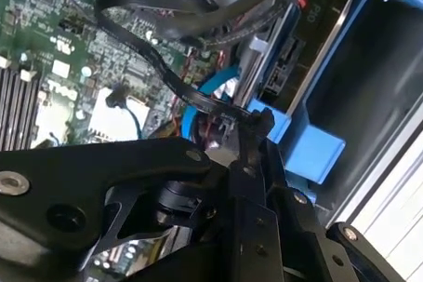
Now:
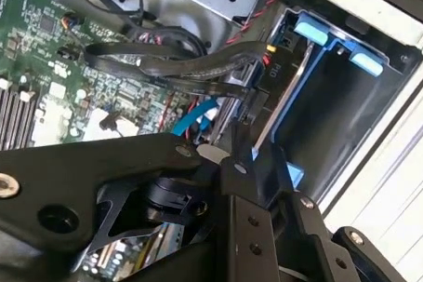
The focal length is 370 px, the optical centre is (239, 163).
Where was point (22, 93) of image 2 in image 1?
[23, 72]
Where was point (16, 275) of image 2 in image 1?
on the gripper
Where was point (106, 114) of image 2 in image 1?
[113, 90]
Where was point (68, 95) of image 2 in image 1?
[72, 74]
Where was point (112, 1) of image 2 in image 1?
out of view
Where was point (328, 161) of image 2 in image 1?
[371, 131]
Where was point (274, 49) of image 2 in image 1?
out of view
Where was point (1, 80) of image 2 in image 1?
out of view
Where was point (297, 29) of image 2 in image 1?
out of view
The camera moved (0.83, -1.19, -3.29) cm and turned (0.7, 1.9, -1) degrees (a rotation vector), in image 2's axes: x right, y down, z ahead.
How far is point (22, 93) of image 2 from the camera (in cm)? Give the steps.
Match in image 1: (23, 72)
Lens distortion: small
Corrected for the turn = (23, 72) rotated by (-0.7, -1.9, 1) degrees = (9, 71)
Shift in y = 71 - 93 = -22 px
Pixels from centre = 71 - 163 = -92 px
Depth = (focal length × move down - pixels from centre × move ahead) / shift = (370 × (-1.19) - (-92) × (-3.29)) / (-22) = (-440.3 - 302.68) / (-22) = -742.98 / (-22) = 33.8 cm
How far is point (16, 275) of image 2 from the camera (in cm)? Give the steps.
Match in image 1: it moves with the camera, so can't triangulate
Depth ≈ 6.5 cm
